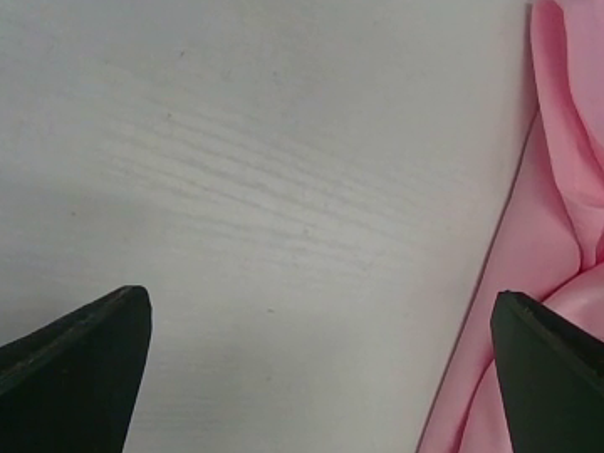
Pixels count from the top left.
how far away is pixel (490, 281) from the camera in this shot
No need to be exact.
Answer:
The distance between the lens and pixel (490, 281) is 12 inches.
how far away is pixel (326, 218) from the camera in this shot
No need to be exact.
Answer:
The distance between the lens and pixel (326, 218) is 10 inches.
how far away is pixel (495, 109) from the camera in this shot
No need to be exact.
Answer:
The distance between the lens and pixel (495, 109) is 11 inches.
